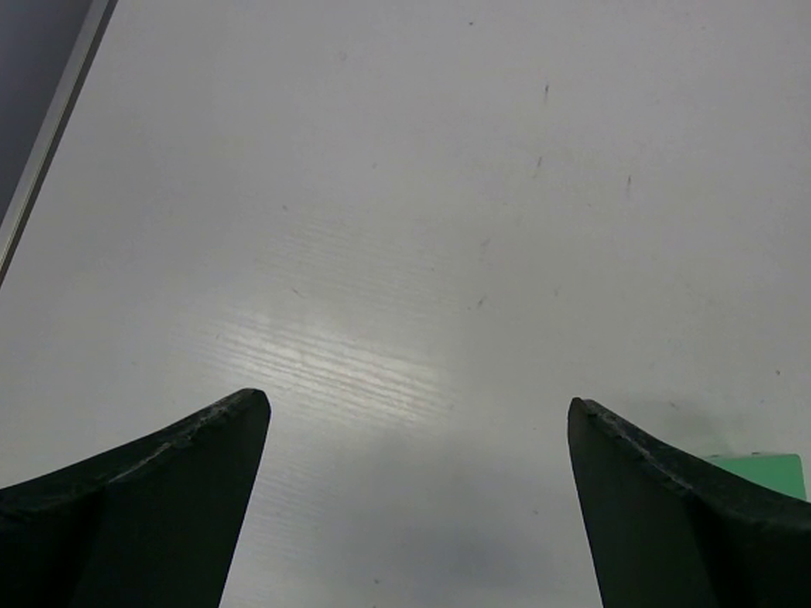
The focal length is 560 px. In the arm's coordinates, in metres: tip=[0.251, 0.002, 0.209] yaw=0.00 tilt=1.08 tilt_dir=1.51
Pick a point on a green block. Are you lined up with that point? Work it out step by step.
Green block: at (777, 472)
Going straight down, the gripper lands at: (394, 431)
Error right in the picture ~ 0.206 m
Error up in the picture ~ -0.023 m
Picture right, in the arm's axes = (cos(yaw), sin(yaw)) = (cos(0.00), sin(0.00)) = (1.000, 0.000)
Picture up, in the arm's axes = (-sin(yaw), cos(yaw)) = (0.000, 1.000)
Move = error right * picture right + error up * picture up = 0.206 * (1.000, 0.000) + (-0.023) * (0.000, 1.000) = (0.206, -0.023) m
Goal = tip + move = (0.251, 0.002) + (0.206, -0.023) = (0.457, -0.021) m
Length of the move = sqrt(0.206**2 + (-0.023)**2) = 0.207 m
Lined up (within 0.02 m)? 0.207 >= 0.02, so no
